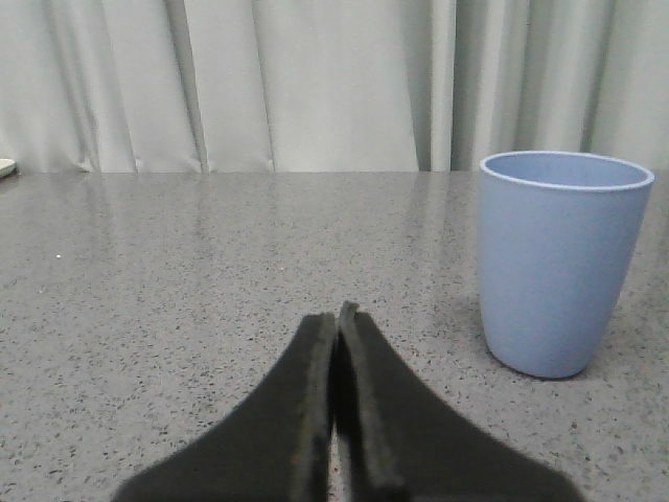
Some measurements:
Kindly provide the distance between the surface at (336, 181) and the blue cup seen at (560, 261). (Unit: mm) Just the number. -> 428
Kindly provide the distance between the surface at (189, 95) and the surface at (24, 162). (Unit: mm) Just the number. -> 244
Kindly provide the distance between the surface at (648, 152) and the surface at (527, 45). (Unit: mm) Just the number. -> 218
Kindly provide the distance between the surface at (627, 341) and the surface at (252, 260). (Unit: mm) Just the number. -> 264
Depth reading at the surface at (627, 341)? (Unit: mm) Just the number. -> 301
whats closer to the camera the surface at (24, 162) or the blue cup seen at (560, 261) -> blue cup seen at (560, 261)
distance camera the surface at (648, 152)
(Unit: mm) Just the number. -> 694
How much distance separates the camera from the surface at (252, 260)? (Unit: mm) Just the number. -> 412
